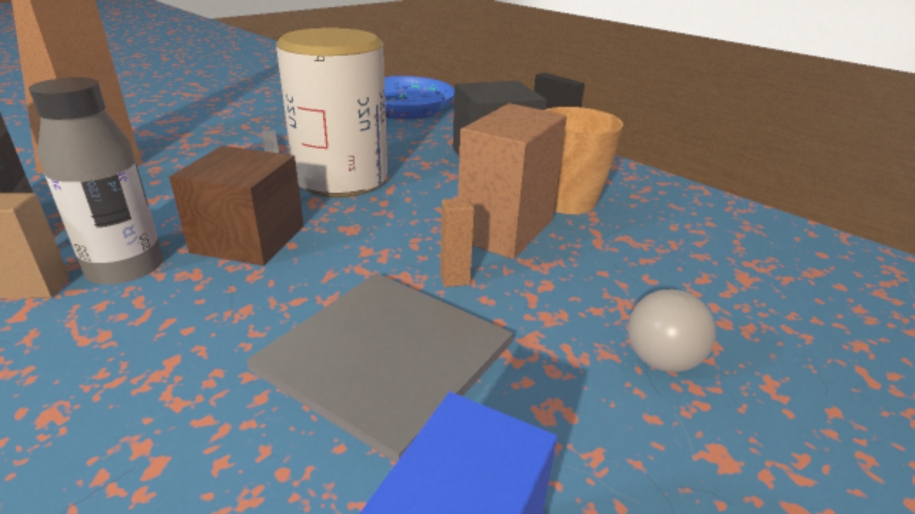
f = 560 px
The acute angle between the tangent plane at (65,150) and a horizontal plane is 68 deg.
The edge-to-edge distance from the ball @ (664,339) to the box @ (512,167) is 0.094 meters.
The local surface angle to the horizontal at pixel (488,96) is 1 deg.
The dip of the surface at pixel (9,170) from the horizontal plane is 90 deg.
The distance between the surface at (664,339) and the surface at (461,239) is 0.120 meters.
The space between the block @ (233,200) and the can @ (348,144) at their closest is 0.043 meters.
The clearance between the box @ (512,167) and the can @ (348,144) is 0.091 meters.
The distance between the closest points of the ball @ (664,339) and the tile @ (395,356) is 0.057 meters.
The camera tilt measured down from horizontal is 32 deg.
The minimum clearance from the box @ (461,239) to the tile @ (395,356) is 0.019 meters.
